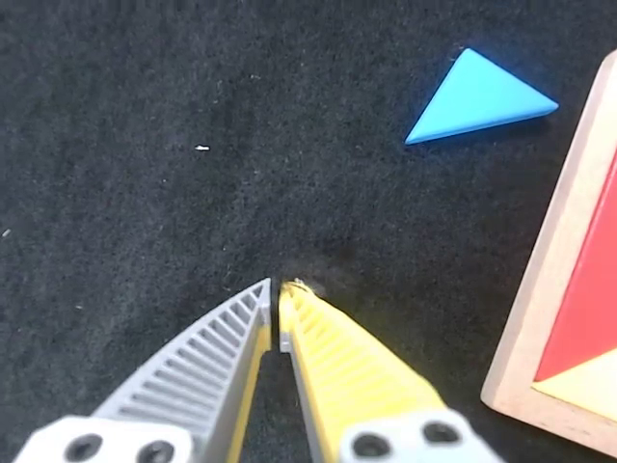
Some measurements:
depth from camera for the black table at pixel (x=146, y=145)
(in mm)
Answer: I'd say 144 millimeters.
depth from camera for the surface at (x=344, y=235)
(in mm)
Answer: I'd say 142 millimeters.
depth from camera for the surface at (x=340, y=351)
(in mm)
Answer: I'd say 99 millimeters.
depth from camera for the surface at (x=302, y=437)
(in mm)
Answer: I'd say 136 millimeters.
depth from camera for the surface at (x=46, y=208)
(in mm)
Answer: I'd say 143 millimeters.
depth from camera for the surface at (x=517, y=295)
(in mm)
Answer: I'd say 138 millimeters.
